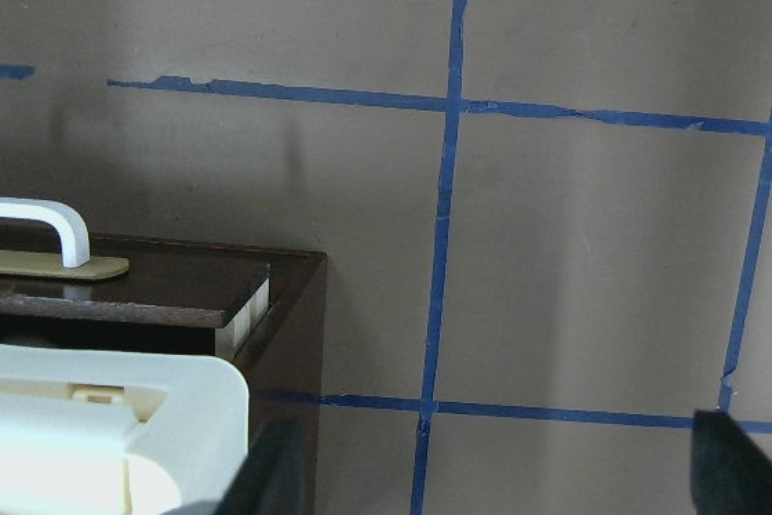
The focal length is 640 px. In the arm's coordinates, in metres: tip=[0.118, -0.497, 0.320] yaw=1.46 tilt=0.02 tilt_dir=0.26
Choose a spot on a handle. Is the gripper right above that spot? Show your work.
Handle: pixel (57, 214)
Going straight down, the gripper lands at: (457, 216)
Gap right in the image ≈ -0.224 m
Gap up in the image ≈ 0.027 m
Image right, in the arm's axes = (cos(yaw), sin(yaw)) = (cos(1.46), sin(1.46)) = (0.111, 0.994)
Image up, in the arm's axes = (-sin(yaw), cos(yaw)) = (-0.994, 0.111)
Move = gap right * image right + gap up * image up = -0.224 * (0.111, 0.994) + 0.027 * (-0.994, 0.111) = (-0.052, -0.220) m
Goal = tip + move = (0.118, -0.497) + (-0.052, -0.220) = (0.066, -0.717) m
Distance to move = sqrt((-0.052)^2 + (-0.220)^2) = 0.226 m
Lined up (within 0.02 m)? 0.226 >= 0.02, so no
